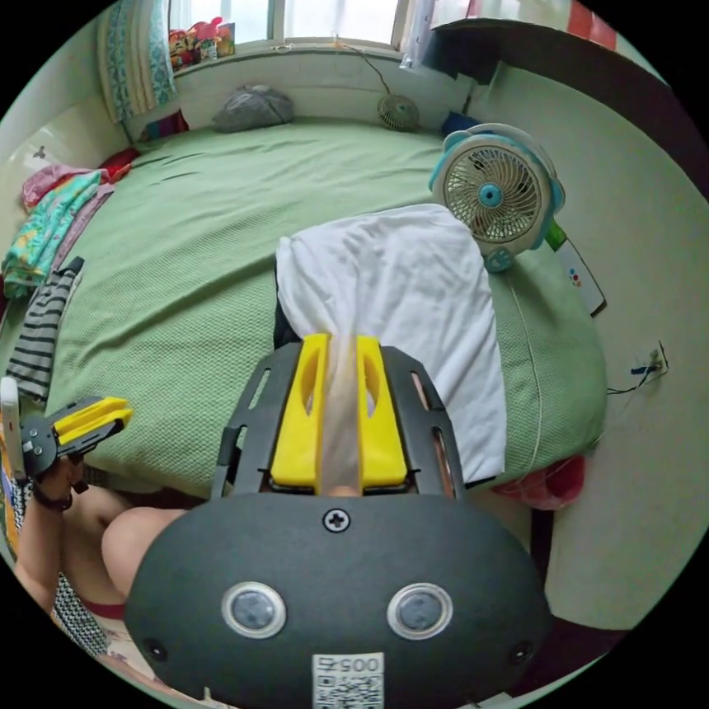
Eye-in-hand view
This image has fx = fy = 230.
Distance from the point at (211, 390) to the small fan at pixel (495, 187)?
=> 65.8 cm
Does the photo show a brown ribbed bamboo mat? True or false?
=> false
